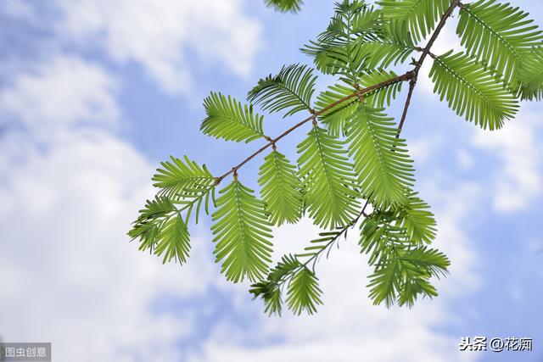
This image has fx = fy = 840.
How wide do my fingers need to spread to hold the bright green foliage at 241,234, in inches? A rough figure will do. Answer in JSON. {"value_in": 2}
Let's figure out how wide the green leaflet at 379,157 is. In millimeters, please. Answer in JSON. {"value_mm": 41}
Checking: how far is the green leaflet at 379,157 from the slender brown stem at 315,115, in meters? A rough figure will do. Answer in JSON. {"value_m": 0.06}
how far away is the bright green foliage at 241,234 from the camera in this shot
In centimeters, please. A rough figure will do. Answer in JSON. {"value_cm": 65}
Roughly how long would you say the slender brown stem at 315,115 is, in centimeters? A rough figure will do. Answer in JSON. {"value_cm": 18}
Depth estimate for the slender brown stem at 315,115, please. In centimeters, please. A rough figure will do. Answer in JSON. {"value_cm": 66}
